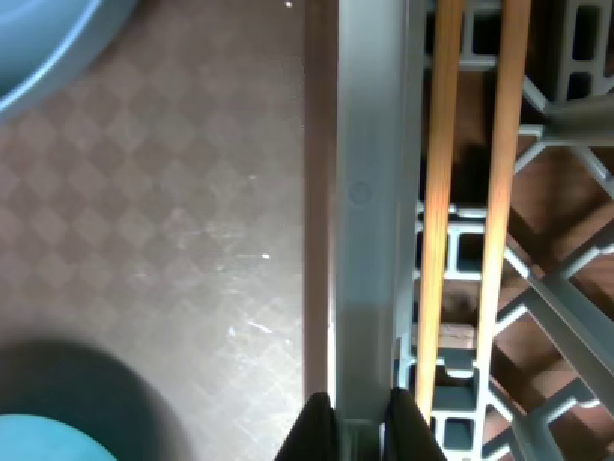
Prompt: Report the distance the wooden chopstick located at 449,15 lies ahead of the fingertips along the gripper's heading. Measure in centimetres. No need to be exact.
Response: 8 cm

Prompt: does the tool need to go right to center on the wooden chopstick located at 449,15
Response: Yes

